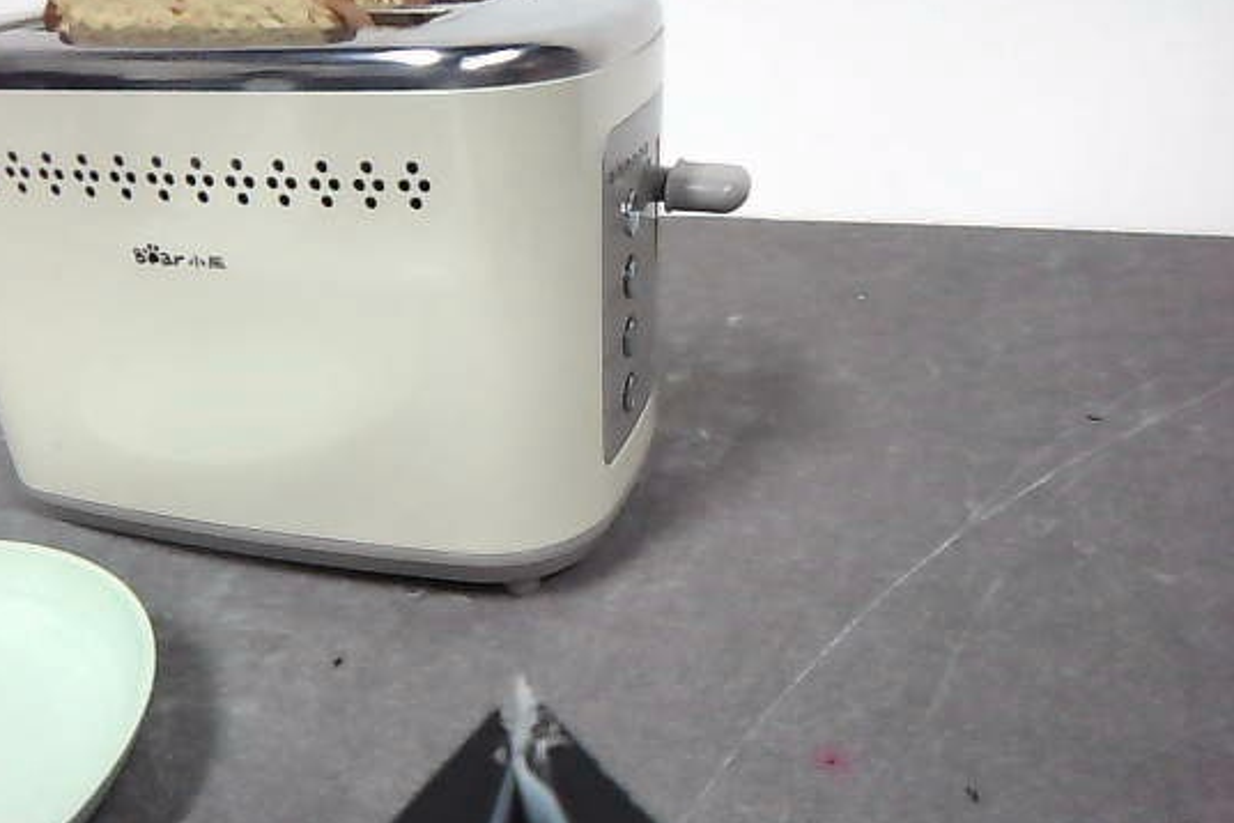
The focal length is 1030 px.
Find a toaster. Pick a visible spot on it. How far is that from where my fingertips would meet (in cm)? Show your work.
Where the fingertips would meet: at (520, 734), depth ≈ 13.4 cm
Toaster: at (306, 295), depth ≈ 31.3 cm
Forward = object depth - fingertip depth = 31.3 - 13.4 = 17.9 cm
Right of the fingertips ≈ -6.5 cm
Down from the fingertips ≈ -9.8 cm
Distance = √(forward² + right² + down²) = √(17.9² + (-6.5)² + (-9.8)²) = 21.4 cm
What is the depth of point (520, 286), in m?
0.303
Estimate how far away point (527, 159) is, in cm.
28.6
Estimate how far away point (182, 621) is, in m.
0.367
